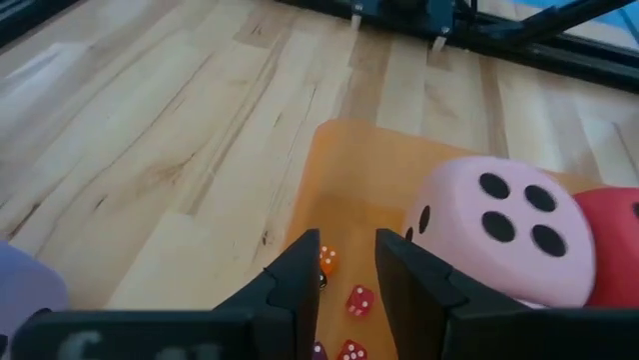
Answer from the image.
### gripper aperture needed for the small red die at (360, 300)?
About 1.5 cm across.

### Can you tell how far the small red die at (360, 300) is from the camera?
Its depth is about 20.0 cm.

